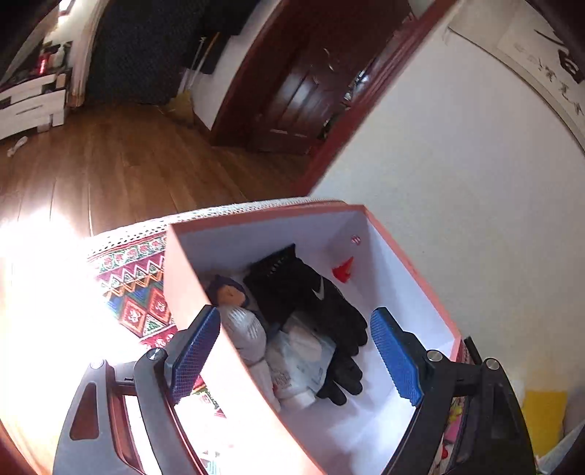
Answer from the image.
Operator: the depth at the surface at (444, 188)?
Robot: 0.55 metres
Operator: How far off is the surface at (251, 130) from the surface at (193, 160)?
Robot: 0.51 metres
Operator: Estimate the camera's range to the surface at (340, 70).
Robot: 1.30 metres
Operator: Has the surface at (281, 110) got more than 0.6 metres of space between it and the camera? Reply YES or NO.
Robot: YES
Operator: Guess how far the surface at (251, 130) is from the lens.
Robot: 1.41 metres
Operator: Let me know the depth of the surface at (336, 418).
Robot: 0.21 metres
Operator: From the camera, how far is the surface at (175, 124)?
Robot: 1.31 metres
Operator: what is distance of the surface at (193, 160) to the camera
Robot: 1.13 metres
